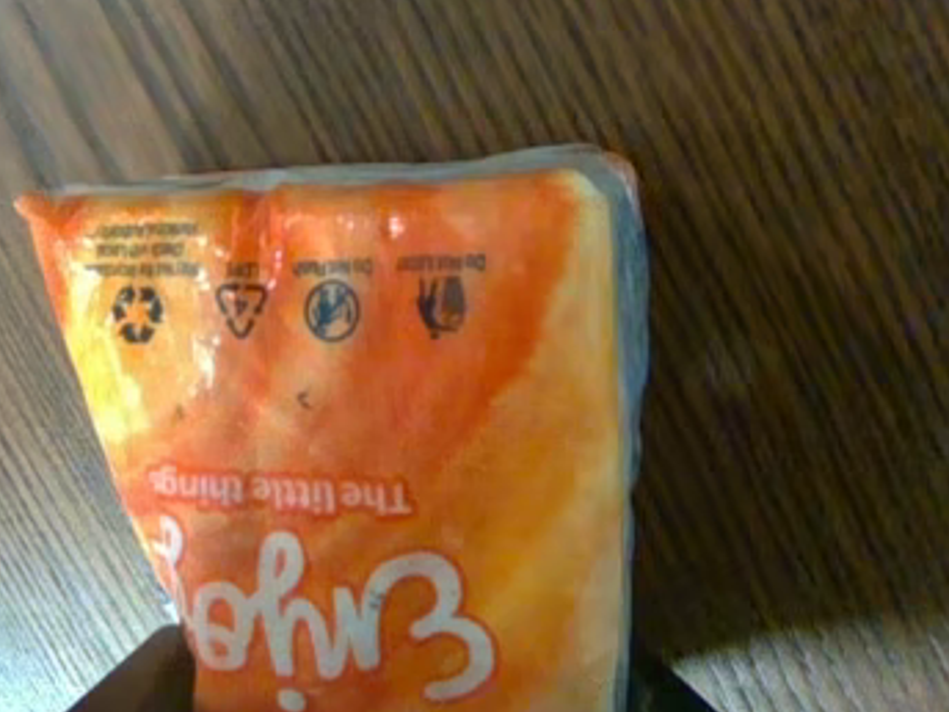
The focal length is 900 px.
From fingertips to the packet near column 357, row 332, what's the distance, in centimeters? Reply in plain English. Something like 4.4 cm.
